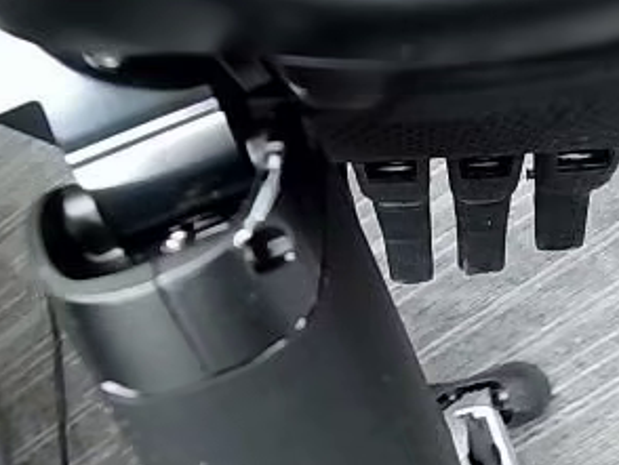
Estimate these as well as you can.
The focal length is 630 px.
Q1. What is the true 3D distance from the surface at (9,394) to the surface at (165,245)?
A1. Around 68.5 centimeters.

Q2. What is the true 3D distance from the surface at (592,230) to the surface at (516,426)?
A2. Around 19.0 centimeters.

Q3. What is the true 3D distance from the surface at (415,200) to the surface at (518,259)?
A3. Around 47.3 centimeters.

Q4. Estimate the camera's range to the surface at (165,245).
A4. Around 7.6 centimeters.

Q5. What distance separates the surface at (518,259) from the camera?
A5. Around 56.4 centimeters.

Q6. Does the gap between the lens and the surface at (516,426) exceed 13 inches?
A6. Yes.

